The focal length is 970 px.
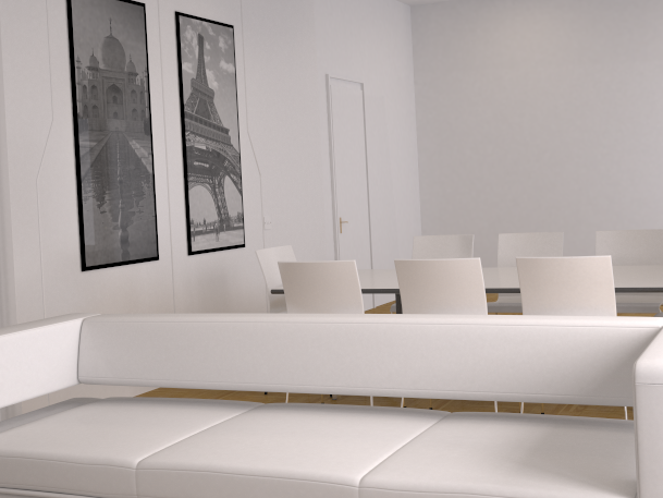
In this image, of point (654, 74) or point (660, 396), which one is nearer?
point (660, 396)

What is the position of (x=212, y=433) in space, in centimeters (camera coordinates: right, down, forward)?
(-39, 61, 327)

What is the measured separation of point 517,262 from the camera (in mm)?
4793

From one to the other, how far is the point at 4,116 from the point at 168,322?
7.96 ft

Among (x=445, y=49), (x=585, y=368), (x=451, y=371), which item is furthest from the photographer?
(x=445, y=49)

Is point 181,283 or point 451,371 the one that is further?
point 181,283

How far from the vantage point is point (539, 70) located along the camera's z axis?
11.0m

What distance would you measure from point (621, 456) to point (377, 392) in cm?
91

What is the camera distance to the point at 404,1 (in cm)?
1139

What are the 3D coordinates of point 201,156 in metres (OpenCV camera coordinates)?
(-0.97, -0.70, 7.29)

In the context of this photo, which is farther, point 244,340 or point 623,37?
point 623,37

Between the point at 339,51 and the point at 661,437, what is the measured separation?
7.97 meters

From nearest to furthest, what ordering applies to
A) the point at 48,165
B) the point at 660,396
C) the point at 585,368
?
the point at 660,396 → the point at 585,368 → the point at 48,165

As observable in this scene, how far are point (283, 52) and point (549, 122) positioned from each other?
3929mm

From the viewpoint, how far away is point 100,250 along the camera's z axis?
6.26m

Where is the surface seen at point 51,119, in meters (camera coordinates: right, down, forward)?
(-1.68, -0.78, 5.90)

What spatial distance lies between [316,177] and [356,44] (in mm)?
2012

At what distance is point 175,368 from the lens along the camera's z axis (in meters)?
3.70

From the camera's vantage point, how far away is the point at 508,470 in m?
2.64

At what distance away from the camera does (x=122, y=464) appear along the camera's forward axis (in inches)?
120

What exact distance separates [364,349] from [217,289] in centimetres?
424

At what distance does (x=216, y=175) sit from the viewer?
7.45 meters

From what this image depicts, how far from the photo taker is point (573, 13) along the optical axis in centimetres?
1082
